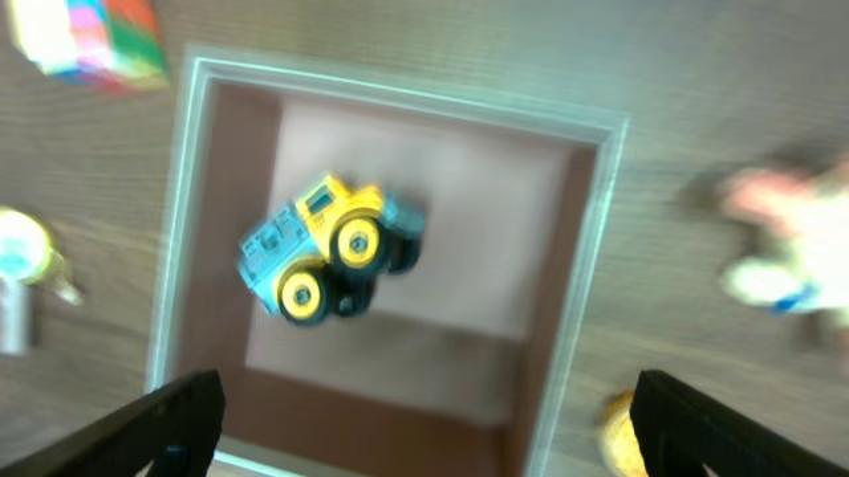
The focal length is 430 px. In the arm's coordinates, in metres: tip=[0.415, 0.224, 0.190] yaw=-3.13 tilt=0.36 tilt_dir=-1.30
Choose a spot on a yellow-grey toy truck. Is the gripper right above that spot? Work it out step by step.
Yellow-grey toy truck: at (340, 237)
Where the gripper would land: (450, 267)
Error right in the image ≈ -0.057 m
Error up in the image ≈ 0.024 m
Image right, in the arm's axes = (cos(yaw), sin(yaw)) = (cos(-3.13), sin(-3.13)) = (-1.000, -0.012)
Image up, in the arm's axes = (-sin(yaw), cos(yaw)) = (0.012, -1.000)
Move = error right · image right + error up · image up = -0.057 · (-1.000, -0.012) + 0.024 · (0.012, -1.000) = (0.057, -0.023) m
Goal = tip + move = (0.415, 0.224) + (0.057, -0.023) = (0.472, 0.201) m
Length of the move = √(0.057² + (-0.023)²) = 0.061 m
Lined up (within 0.02 m)? 0.061 ≥ 0.02, so no
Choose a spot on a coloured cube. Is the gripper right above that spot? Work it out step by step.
Coloured cube: at (86, 39)
Where the gripper would land: (450, 267)
Error right in the image ≈ -0.213 m
Error up in the image ≈ 0.137 m
Image right, in the arm's axes = (cos(yaw), sin(yaw)) = (cos(-3.13), sin(-3.13)) = (-1.000, -0.012)
Image up, in the arm's axes = (-sin(yaw), cos(yaw)) = (0.012, -1.000)
Move = error right · image right + error up · image up = -0.213 · (-1.000, -0.012) + 0.137 · (0.012, -1.000) = (0.215, -0.134) m
Goal = tip + move = (0.415, 0.224) + (0.215, -0.134) = (0.630, 0.090) m
Length of the move = √(0.215² + (-0.134)²) = 0.253 m
Lined up (within 0.02 m)? 0.253 ≥ 0.02, so no
